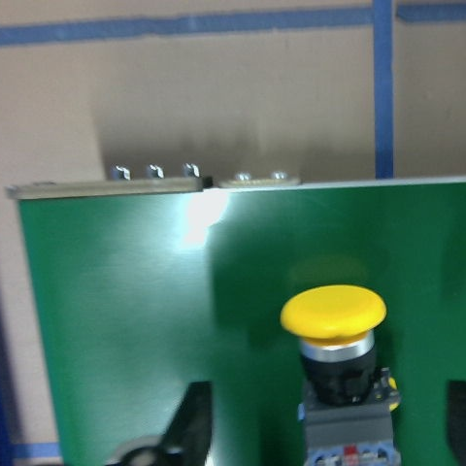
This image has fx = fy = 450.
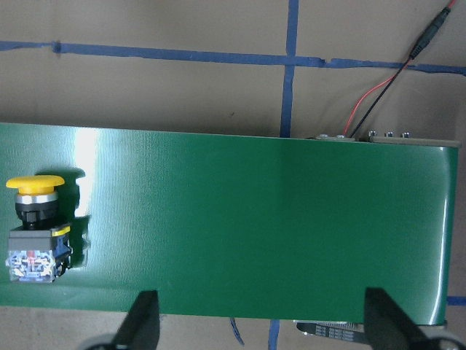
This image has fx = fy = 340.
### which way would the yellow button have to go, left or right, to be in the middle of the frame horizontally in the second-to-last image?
left

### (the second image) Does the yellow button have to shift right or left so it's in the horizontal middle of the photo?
right

